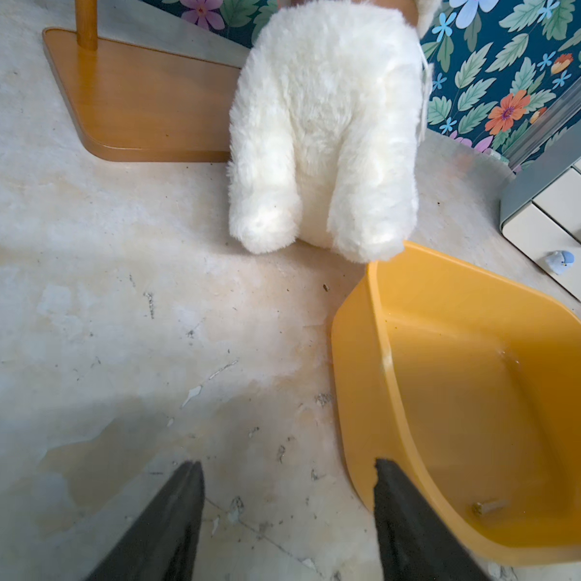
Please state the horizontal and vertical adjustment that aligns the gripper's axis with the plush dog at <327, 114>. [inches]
Right 0.7 in; up 3.5 in.
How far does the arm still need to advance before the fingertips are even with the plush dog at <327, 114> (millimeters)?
About 136 mm.
